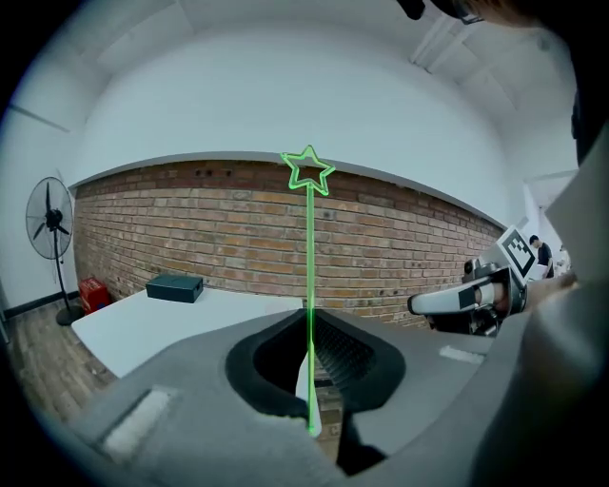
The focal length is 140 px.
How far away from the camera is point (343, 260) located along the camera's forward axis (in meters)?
0.747

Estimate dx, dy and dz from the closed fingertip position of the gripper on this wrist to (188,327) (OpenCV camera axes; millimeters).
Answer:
(-404, 237, 252)

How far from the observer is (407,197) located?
767mm

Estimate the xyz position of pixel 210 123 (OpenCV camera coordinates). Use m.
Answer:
(-0.462, -0.576, 0.499)

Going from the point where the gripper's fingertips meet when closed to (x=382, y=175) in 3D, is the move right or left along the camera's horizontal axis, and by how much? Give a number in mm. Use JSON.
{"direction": "right", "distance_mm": 373}

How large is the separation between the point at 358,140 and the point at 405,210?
506 millimetres

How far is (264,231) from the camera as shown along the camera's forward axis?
27.47 inches

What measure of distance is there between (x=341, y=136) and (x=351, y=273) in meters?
0.692

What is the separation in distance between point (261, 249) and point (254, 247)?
35 mm

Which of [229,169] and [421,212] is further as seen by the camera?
[421,212]

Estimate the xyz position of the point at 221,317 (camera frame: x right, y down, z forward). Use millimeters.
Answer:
(-328, 291, 469)

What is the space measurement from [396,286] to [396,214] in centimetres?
44.7

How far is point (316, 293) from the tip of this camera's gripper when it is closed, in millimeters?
673

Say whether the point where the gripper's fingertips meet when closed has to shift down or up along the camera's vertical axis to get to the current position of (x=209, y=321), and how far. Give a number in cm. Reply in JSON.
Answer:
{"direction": "down", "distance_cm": 23.8}

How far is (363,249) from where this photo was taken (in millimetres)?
756

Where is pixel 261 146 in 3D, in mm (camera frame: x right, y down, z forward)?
(-193, -408, 536)

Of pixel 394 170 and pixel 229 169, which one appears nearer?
pixel 394 170

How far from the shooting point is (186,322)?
379 millimetres

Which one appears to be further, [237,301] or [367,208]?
[367,208]

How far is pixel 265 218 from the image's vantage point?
695 millimetres

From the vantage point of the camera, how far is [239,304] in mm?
588

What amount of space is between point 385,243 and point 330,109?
30.23 inches

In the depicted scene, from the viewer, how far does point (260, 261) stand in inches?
27.70

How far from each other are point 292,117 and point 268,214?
1.576 ft

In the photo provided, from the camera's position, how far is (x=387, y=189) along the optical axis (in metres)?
0.750
